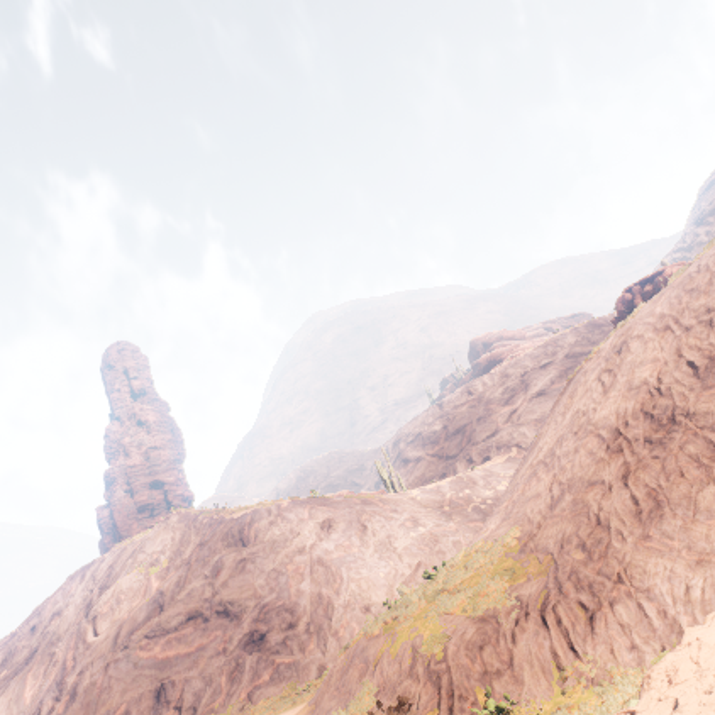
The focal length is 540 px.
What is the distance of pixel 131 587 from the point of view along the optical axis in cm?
3215

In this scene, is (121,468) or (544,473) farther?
(121,468)

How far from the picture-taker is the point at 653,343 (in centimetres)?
1413

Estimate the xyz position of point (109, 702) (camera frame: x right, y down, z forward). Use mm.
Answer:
(-11884, 16608, 24534)

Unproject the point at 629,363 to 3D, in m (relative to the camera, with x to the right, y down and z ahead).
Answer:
(7.42, 0.26, 14.58)

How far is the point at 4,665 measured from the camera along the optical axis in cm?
4128

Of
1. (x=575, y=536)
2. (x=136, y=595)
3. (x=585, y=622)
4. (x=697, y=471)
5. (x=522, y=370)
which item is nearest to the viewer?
(x=585, y=622)

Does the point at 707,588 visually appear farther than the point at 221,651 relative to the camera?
No

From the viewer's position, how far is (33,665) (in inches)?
1459

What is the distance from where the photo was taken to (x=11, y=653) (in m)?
42.4

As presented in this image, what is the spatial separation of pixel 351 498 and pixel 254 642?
14036mm

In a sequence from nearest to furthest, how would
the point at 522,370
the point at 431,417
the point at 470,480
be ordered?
the point at 470,480 < the point at 522,370 < the point at 431,417

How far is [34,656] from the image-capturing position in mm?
38507

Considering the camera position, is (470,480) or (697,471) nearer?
(697,471)

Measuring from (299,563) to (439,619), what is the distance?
58.0ft

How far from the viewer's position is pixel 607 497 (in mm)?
11312

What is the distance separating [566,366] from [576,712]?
4804 cm

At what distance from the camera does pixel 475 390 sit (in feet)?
195

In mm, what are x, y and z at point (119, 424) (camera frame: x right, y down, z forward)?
(-29561, 8873, 68107)

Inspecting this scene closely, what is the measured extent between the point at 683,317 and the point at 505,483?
27.7 meters

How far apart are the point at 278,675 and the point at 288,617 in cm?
289

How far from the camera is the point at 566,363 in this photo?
5240 centimetres

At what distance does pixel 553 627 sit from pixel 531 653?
24.9 inches
